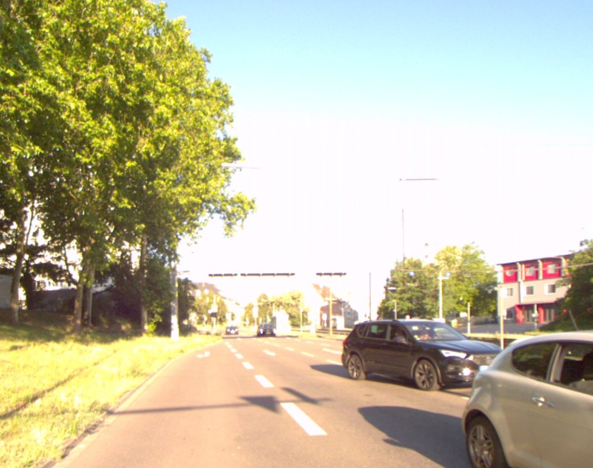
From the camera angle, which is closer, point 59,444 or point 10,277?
point 59,444

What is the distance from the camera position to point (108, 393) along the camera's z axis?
456 inches

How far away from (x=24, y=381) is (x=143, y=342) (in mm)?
22114

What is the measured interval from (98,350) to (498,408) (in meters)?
22.7

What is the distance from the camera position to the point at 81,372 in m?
14.9

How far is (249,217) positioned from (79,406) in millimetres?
31739

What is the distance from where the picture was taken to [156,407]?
10.1 metres

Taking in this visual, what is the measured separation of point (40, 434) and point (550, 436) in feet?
21.8

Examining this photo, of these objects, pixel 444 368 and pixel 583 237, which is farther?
pixel 583 237

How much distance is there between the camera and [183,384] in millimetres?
14359

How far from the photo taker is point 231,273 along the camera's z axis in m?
41.4

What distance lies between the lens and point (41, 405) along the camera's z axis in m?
9.43

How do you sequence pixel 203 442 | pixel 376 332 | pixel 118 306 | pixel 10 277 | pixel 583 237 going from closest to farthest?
pixel 203 442
pixel 376 332
pixel 10 277
pixel 118 306
pixel 583 237

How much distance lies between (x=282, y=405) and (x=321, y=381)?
4.49 metres

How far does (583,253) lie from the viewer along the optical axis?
59.5 metres

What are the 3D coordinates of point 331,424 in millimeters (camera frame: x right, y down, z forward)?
(540, 3182, 8372)

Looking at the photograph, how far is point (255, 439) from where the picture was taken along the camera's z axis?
7.26m

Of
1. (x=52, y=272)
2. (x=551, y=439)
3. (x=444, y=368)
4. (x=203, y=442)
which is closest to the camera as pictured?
(x=551, y=439)

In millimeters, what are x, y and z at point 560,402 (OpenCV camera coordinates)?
(2359, 1569, 4972)

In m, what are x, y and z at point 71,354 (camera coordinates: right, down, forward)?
(-9.98, 5.11, 20.67)

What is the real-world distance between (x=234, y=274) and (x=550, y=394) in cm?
3833

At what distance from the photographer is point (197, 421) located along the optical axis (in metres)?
8.63

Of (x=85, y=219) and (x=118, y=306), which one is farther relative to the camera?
(x=118, y=306)
